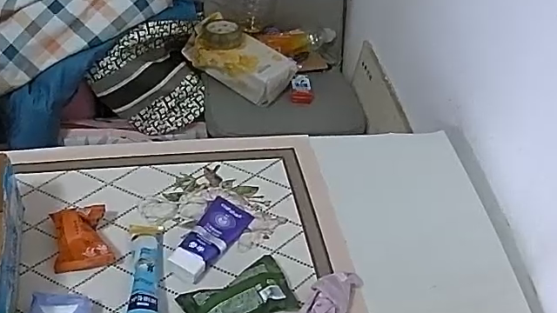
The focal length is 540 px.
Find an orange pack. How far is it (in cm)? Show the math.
Position in the image: (82, 240)
Endpoints: (78, 208), (86, 270)
Apparent span = √((86 - 78)² + (270 - 208)²) = 63 px
Actual span ≈ 7.8 cm
Distance = focal length × actual span / apparent span = 540 × 7.8 / 63 = 66.9 cm
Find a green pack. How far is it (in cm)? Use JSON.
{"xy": [238, 303], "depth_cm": 61.5}
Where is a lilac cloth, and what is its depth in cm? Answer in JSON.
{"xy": [330, 299], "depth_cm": 61.1}
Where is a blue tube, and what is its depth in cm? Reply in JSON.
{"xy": [143, 279], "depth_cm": 63.4}
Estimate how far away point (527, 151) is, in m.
0.703
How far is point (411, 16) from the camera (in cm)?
105.5
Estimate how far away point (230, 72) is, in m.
1.310
